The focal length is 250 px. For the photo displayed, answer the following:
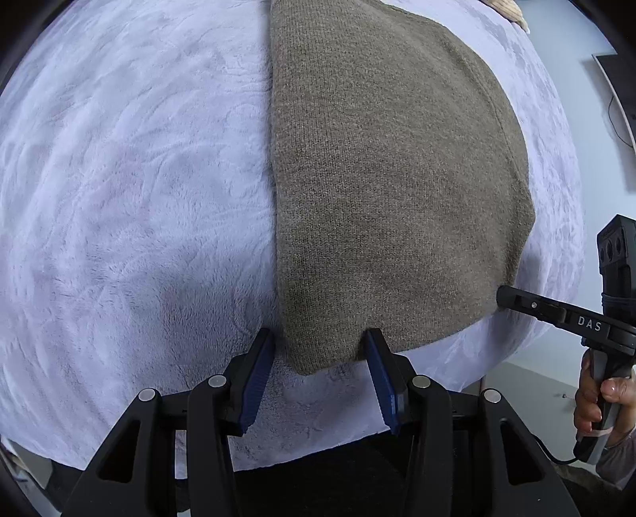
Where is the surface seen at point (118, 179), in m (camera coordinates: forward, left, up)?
(0.087, 0.103, 0.046)

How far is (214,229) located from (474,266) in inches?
6.64

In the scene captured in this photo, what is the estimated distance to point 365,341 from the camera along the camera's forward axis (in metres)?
0.13

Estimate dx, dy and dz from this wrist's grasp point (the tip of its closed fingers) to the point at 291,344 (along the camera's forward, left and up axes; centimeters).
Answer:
(-1.5, 1.4, -0.2)

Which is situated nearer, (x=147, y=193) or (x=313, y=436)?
(x=147, y=193)

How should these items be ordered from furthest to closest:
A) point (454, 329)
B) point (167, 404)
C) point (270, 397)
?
point (454, 329), point (270, 397), point (167, 404)

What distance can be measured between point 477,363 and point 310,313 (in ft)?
0.63

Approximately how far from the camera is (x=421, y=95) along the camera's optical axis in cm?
11.2

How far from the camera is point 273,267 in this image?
0.12 meters

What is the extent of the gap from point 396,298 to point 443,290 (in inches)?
1.47

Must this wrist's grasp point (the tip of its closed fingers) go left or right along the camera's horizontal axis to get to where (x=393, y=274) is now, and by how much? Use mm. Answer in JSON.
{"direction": "right", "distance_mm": 39}

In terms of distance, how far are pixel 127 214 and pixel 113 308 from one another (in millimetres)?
49

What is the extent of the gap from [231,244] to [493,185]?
18.5 centimetres

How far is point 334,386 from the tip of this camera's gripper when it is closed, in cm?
3.6

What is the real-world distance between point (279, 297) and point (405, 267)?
0.223 ft

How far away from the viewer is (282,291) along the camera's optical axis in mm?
111

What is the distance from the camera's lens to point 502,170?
0.481ft

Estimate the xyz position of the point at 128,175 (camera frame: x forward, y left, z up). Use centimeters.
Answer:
(8.8, 9.6, 4.7)

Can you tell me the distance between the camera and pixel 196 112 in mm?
99

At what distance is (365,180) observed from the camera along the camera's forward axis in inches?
4.25

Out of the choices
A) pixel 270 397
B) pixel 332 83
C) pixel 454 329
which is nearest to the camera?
pixel 332 83

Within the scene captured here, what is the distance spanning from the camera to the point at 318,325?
0.381 feet

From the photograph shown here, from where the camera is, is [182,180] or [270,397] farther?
[270,397]

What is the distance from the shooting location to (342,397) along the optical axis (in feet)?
0.46

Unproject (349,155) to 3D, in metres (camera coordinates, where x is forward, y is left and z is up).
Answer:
(0.102, -0.014, 0.052)

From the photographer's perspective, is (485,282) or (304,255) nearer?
(304,255)

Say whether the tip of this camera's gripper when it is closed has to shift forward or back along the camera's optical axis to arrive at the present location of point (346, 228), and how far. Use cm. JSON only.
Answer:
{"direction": "back", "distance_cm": 2.1}
